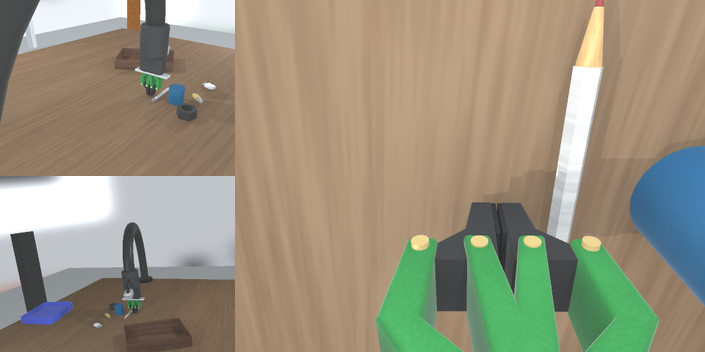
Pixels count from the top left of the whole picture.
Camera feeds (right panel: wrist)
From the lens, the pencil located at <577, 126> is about 87 millimeters away.
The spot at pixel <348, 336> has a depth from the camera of 135 millimeters.
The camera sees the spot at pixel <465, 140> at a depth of 97 millimeters.
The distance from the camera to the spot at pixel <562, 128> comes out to 95 millimeters.
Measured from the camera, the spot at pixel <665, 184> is 91 millimeters away.
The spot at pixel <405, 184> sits 104 millimeters from the camera.
